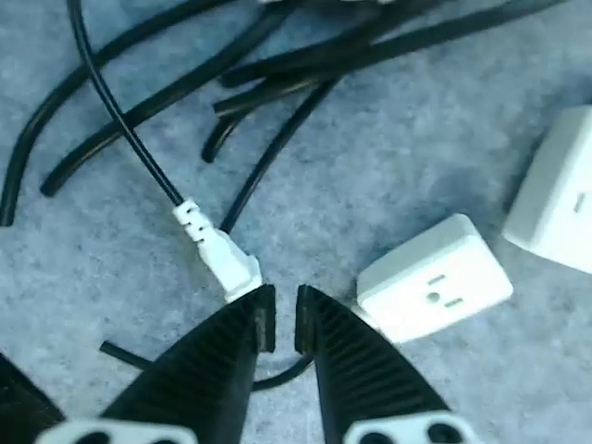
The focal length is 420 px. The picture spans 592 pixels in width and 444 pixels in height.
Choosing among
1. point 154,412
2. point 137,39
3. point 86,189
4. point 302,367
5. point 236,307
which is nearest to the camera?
point 154,412

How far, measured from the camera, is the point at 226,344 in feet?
0.330

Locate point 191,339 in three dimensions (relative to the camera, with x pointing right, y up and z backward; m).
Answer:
(-0.028, -0.028, -0.102)

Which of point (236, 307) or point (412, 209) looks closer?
point (236, 307)

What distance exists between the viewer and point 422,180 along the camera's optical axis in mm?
157

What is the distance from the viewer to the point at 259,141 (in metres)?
0.153

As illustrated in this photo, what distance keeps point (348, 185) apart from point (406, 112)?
0.033m

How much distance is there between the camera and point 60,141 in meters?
0.155

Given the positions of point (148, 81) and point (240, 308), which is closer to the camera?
point (240, 308)

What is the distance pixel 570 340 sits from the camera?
18.4cm

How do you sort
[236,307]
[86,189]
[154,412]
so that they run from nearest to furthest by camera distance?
1. [154,412]
2. [236,307]
3. [86,189]

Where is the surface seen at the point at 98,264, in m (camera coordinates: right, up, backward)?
(-0.086, -0.017, -0.173)

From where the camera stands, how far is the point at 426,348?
0.185 m

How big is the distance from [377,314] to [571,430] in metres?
0.130

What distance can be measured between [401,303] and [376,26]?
0.098 metres

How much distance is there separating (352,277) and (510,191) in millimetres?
69

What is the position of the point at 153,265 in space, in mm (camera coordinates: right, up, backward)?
(-64, -18, -172)

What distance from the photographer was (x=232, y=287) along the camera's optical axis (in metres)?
0.163

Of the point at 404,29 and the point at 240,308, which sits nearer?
the point at 240,308

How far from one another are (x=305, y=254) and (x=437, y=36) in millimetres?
91

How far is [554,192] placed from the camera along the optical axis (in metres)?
0.142

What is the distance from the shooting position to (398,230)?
0.165 meters

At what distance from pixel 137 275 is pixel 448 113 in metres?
0.138
